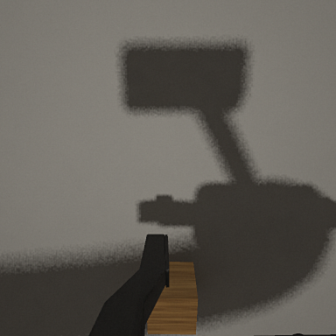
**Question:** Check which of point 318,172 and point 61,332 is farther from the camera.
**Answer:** point 61,332

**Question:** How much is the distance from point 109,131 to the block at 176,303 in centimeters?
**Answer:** 12.2

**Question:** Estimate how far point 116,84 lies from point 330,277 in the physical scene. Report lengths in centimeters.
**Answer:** 21.8

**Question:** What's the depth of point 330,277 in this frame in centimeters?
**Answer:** 20.4

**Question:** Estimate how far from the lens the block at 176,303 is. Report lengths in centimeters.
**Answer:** 16.9

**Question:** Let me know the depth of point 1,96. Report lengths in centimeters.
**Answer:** 15.3

